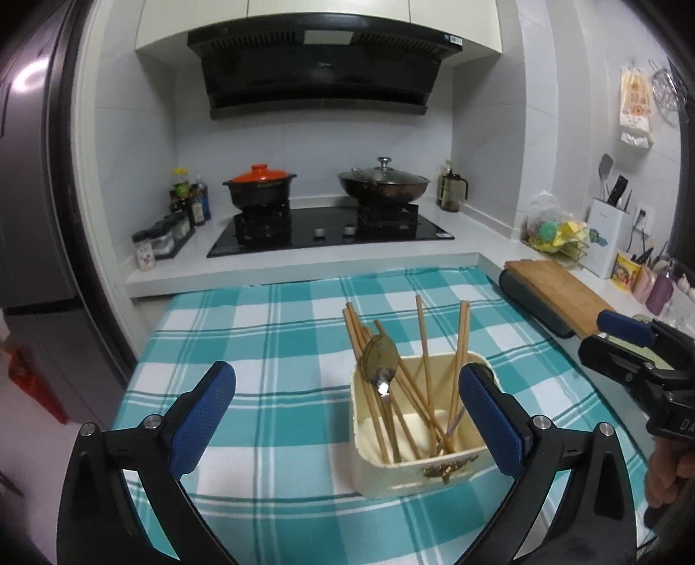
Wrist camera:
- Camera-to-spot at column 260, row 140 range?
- ~94.2 cm.
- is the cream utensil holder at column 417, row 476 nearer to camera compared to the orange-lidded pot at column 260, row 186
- Yes.
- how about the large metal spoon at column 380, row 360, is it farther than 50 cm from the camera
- No.
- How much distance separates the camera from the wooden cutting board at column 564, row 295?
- ~46.3 cm.
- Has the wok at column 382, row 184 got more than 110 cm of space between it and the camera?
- No.
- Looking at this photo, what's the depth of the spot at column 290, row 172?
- ~103.9 cm.
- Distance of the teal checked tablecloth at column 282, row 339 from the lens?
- ~48.2 cm.
